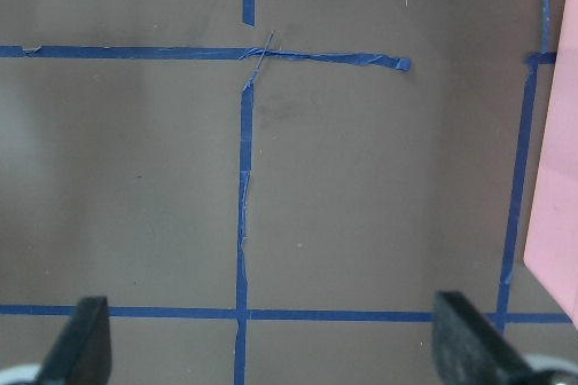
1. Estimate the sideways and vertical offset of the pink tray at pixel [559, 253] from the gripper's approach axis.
0.242m to the right and 0.076m down
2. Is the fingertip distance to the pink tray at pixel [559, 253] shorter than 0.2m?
Nope
